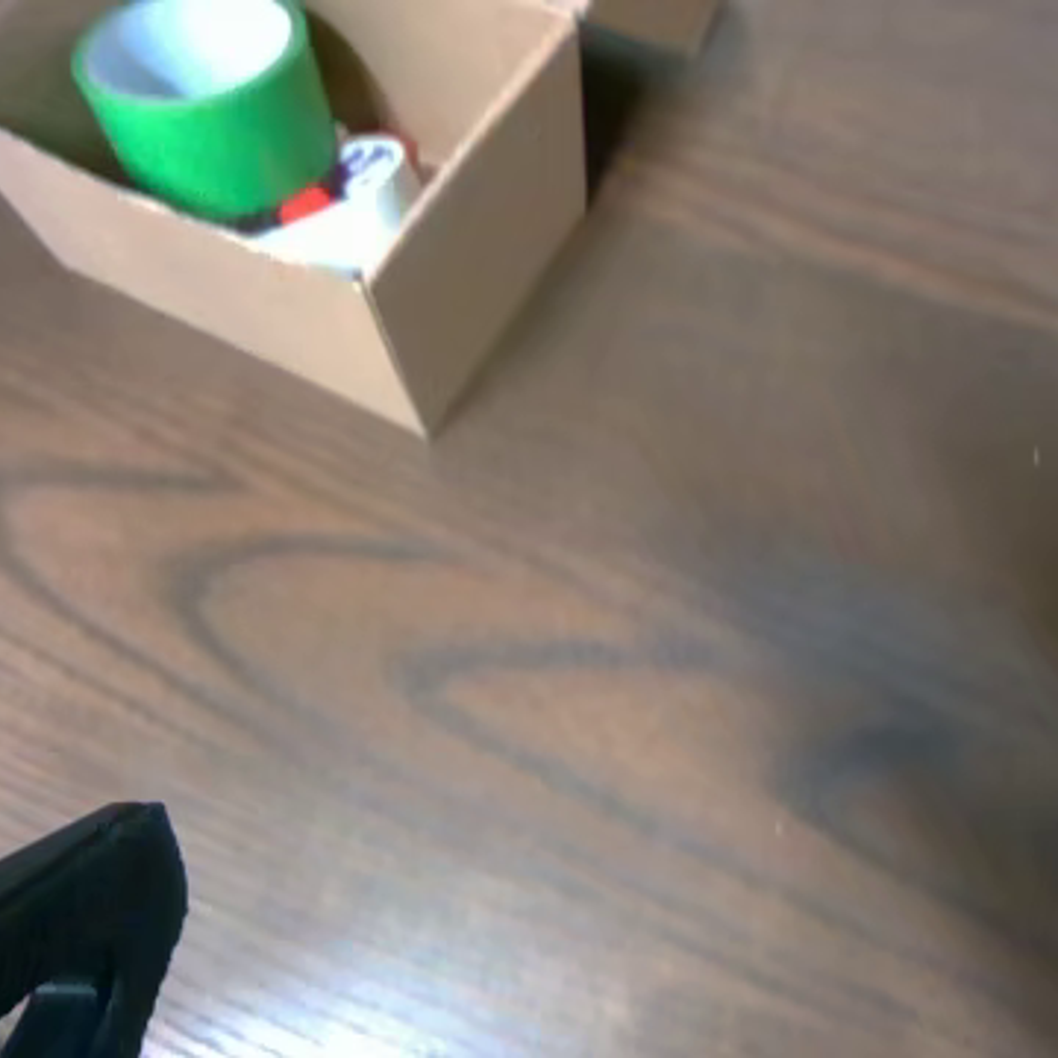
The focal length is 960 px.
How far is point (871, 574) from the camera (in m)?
0.356
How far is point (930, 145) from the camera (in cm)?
44.3
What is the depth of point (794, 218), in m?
0.425
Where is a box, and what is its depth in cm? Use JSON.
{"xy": [454, 69], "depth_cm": 40.2}
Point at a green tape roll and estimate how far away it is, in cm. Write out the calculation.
Pixel: (195, 69)
Endpoints: (106, 132), (318, 73)
Apparent size = sqrt((318 - 106)**2 + (132 - 73)**2) = 220 px
Real size ~ 8.1 cm
Depth = focal length * real size / apparent size = 960 * 8.1 / 220 = 35.3 cm
